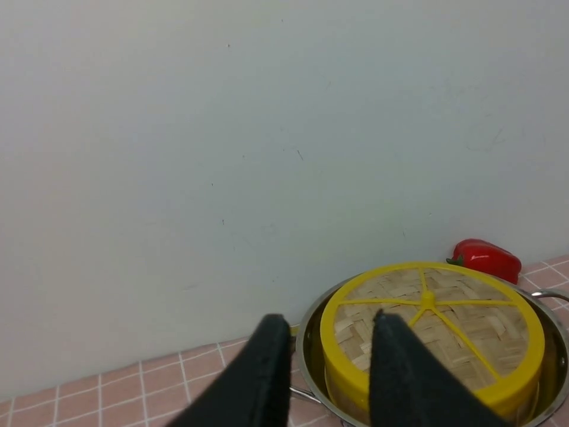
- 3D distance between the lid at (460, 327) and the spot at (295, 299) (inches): 9.5
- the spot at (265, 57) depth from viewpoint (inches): 21.9
